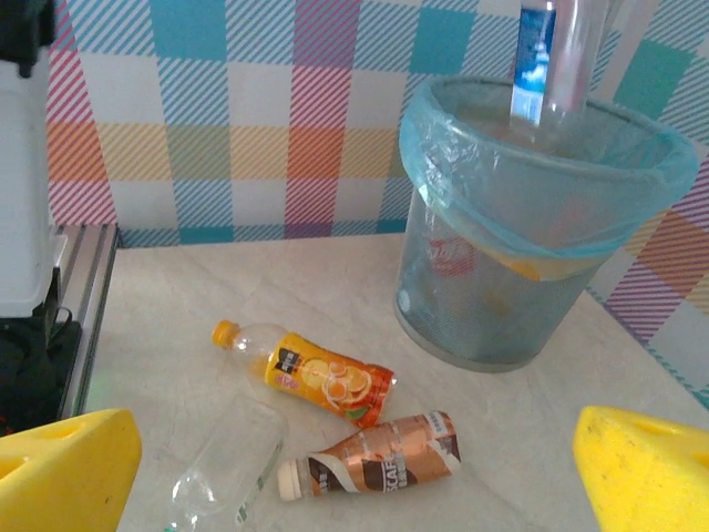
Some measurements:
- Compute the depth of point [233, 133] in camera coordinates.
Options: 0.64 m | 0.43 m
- 0.64 m
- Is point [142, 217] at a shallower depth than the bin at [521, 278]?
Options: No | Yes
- No
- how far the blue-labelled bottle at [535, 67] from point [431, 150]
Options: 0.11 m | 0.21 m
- 0.11 m
